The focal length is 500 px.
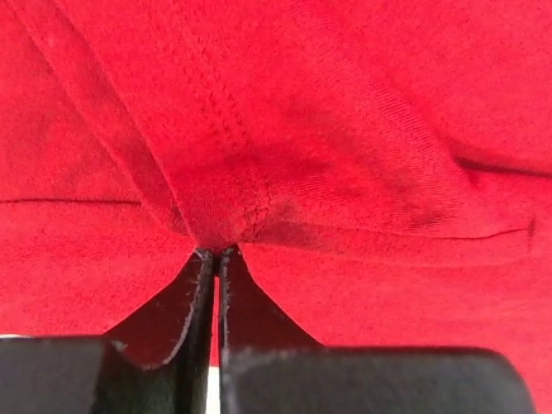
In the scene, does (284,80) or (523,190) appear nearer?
(284,80)

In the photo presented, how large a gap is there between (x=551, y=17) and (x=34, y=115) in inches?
5.46

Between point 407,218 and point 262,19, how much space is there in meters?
0.07

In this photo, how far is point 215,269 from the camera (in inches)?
5.30

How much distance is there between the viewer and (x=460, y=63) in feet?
0.43

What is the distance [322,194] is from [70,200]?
0.256 ft

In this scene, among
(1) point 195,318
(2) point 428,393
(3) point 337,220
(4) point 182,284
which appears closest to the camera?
(2) point 428,393

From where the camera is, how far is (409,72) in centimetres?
13.2

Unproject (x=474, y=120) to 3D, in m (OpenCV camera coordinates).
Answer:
(0.055, -0.024, 0.141)

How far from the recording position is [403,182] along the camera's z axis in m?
0.14

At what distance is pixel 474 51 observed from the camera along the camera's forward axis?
0.13 meters

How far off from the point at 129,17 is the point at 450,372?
111mm

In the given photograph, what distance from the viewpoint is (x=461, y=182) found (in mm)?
143

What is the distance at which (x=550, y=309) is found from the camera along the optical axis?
182mm

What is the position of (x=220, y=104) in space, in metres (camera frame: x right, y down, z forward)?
(-0.015, -0.027, 0.130)

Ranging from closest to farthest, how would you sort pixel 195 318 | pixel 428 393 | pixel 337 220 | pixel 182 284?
pixel 428 393 → pixel 195 318 → pixel 182 284 → pixel 337 220

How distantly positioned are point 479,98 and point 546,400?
5.52 inches

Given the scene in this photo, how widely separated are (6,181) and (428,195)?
0.12 metres

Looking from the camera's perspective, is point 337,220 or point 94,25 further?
point 337,220

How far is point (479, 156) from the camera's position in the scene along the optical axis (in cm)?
14.8

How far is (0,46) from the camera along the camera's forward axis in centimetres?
12.4

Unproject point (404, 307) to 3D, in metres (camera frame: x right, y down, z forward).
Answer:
(0.046, 0.036, 0.181)

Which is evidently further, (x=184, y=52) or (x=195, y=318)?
(x=184, y=52)
